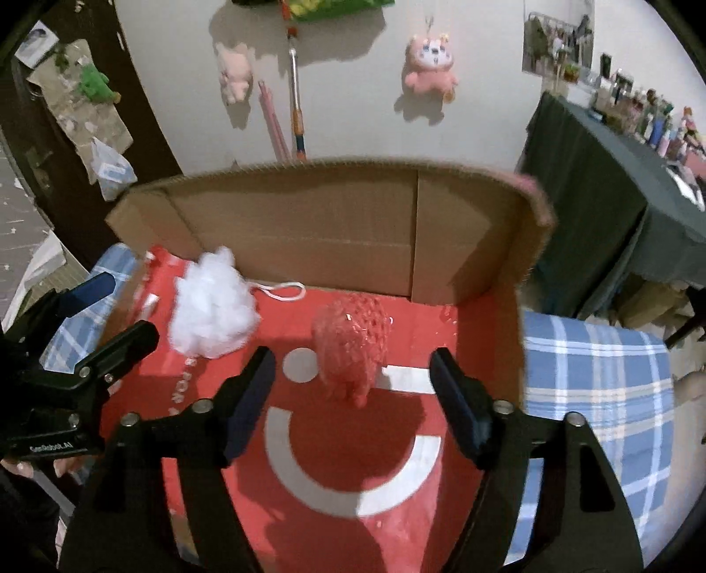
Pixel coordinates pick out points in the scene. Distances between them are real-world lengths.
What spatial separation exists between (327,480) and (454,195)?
0.22m

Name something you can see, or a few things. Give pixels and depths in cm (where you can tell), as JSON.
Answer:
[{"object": "blue plaid cloth", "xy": [595, 396]}, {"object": "red netted bath pouf", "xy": [351, 349], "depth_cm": 18.1}]

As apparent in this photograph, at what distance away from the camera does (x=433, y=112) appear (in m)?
0.85

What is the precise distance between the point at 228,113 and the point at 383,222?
4.168 feet

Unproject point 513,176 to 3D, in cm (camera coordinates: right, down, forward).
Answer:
(9.2, -5.9, 12.6)

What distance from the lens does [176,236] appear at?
0.25 metres

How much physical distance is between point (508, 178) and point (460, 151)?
1.02 meters

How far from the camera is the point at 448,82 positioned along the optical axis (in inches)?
26.90

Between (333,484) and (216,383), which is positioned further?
(216,383)

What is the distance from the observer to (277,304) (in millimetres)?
263

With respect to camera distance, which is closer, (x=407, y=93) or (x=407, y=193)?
(x=407, y=193)

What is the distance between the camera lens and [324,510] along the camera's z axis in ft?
0.49

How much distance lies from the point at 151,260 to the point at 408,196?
282mm

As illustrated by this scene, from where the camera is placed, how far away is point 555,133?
1.935 ft

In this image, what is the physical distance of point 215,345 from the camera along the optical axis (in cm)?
20.5

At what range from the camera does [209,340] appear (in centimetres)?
20.0

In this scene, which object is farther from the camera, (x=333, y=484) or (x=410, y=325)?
(x=410, y=325)

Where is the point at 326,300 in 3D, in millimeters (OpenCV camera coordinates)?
(-23, 18, 257)
